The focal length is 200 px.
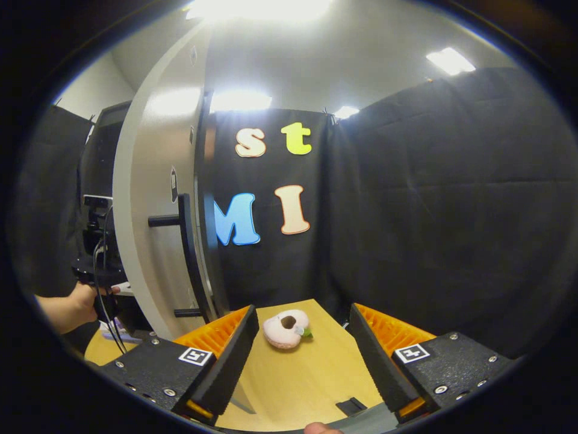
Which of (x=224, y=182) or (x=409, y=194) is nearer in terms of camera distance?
(x=409, y=194)

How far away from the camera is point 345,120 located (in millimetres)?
994

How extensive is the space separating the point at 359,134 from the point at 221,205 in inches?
32.77

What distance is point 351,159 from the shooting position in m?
0.945

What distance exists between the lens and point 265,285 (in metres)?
0.876

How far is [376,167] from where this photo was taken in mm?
810

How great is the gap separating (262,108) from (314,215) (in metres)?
0.893

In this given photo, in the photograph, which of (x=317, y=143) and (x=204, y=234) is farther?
(x=317, y=143)

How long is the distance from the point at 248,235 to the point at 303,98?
4.086 ft

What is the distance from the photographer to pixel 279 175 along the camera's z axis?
102.4cm

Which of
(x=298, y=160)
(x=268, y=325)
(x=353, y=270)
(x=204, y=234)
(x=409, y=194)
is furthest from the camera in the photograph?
(x=298, y=160)

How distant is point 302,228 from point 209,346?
35.85 inches

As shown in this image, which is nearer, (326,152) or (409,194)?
(409,194)

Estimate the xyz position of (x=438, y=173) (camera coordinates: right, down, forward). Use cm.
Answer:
(55.8, -19.3, 54.6)

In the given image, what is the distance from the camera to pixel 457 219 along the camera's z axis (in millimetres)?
480

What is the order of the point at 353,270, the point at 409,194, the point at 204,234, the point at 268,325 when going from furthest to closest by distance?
the point at 353,270 > the point at 409,194 > the point at 268,325 > the point at 204,234

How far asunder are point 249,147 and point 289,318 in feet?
3.203

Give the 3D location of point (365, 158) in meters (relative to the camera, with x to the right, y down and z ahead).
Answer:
(0.376, -0.337, 0.869)

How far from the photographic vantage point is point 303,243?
38.00 inches

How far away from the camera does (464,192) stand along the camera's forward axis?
45.7 cm

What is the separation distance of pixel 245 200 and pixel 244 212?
0.225ft

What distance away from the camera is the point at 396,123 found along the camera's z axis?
70.1 centimetres

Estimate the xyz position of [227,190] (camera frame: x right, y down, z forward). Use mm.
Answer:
(-314, -151, 936)
